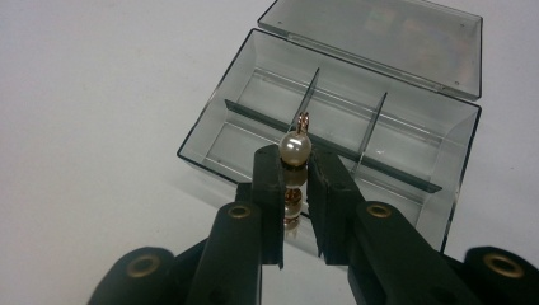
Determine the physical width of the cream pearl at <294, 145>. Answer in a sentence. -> Measured across, the cream pearl at <294, 145> comes to 0.5 in.
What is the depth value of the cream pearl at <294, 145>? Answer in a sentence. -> In this image, the depth of the cream pearl at <294, 145> is roughly 4.0 in.
